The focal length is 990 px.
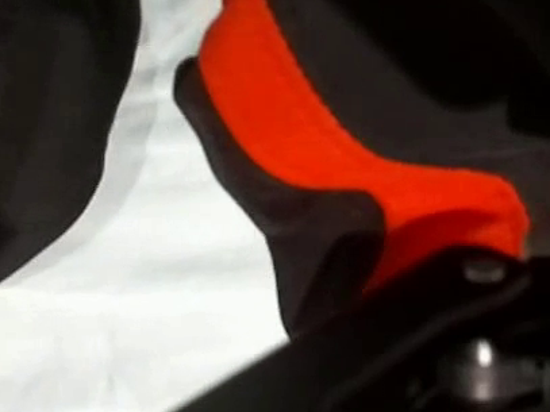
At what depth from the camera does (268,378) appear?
105 mm

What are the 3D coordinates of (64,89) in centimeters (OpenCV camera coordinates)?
(-6.4, -3.7, 32.4)

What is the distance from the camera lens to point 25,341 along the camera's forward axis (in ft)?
1.626

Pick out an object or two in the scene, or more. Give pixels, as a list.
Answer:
- bright red band (300,133)

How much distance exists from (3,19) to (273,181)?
13.8 centimetres

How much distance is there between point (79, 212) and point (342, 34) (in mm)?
215

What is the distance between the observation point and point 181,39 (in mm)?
356

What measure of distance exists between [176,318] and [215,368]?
0.124 feet

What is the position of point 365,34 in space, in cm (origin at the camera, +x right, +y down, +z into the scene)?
(1.6, -3.0, 17.3)

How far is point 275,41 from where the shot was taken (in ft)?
0.594

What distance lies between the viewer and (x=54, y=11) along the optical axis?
30.7 cm

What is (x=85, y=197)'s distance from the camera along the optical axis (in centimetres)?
36.9

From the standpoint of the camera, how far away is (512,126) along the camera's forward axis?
163mm

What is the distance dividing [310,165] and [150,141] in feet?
0.715

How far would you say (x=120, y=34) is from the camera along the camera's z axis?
338mm
